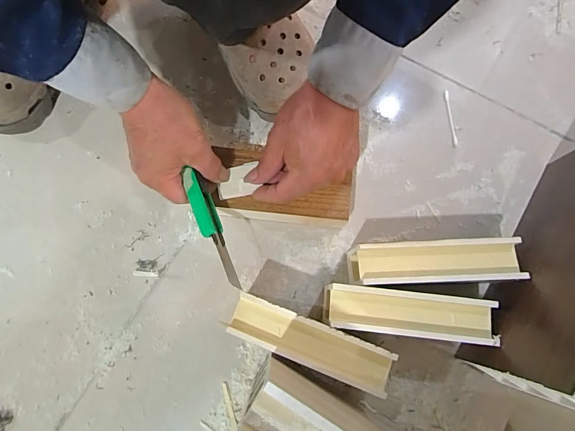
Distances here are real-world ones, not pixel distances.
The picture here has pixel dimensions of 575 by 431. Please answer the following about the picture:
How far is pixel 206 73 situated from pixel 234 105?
6.0 cm

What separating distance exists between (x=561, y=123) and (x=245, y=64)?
404mm

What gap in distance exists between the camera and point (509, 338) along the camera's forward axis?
34.6 cm

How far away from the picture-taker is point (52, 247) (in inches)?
16.51

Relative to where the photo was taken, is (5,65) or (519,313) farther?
(519,313)

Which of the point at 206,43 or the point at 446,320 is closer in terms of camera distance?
the point at 446,320

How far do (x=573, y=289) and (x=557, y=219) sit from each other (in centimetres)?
10.4

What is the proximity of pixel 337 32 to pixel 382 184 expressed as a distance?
205 millimetres

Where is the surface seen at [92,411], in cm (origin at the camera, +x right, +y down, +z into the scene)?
(-21.1, 21.2, 38.3)

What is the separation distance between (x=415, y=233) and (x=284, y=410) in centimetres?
26.6

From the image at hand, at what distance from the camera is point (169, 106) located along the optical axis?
309 mm

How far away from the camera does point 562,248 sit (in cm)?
34.9

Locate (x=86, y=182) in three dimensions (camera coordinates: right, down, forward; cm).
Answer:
(-24.9, -4.1, 44.0)

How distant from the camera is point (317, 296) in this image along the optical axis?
0.419 metres

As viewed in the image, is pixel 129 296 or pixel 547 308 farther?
pixel 129 296

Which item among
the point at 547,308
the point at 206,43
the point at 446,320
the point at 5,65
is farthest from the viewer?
the point at 206,43

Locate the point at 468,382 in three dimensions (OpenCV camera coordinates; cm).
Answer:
(19.7, 18.2, 40.6)

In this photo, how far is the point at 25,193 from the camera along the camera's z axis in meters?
0.432

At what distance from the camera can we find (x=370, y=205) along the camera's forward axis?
44.4 cm

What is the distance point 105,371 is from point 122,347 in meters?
0.030

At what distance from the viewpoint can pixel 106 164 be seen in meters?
0.446

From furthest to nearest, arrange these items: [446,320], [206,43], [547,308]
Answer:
[206,43] → [446,320] → [547,308]

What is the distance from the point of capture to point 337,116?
0.325 metres
